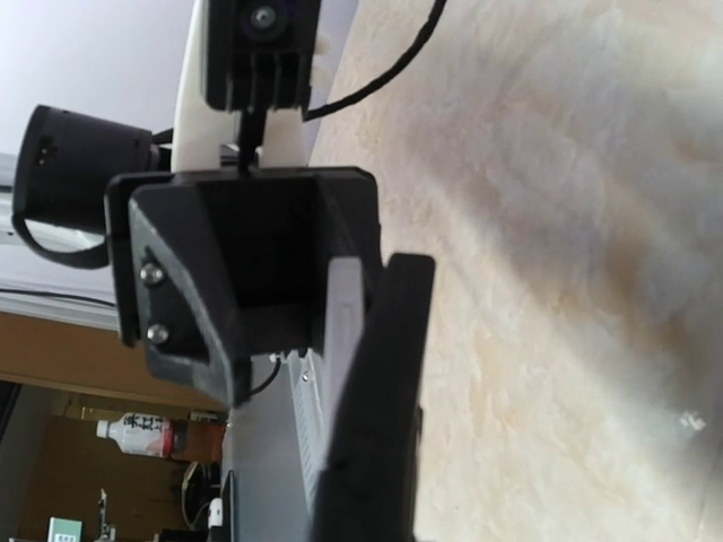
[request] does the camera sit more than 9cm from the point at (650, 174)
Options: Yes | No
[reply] Yes
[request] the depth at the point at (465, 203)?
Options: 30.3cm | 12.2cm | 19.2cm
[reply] 30.3cm
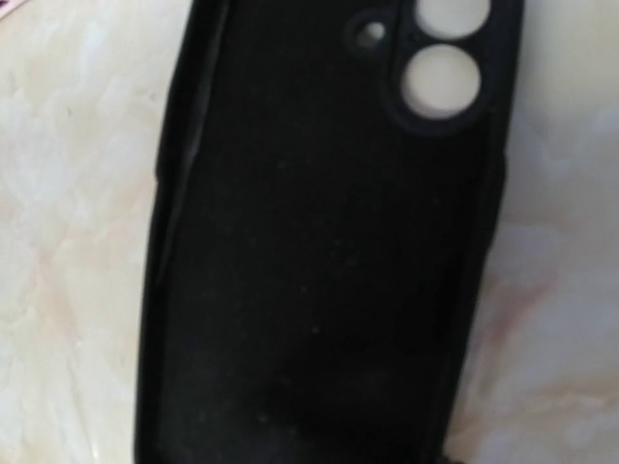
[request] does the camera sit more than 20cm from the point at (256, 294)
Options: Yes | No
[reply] No
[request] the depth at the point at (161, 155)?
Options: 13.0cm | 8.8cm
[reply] 13.0cm
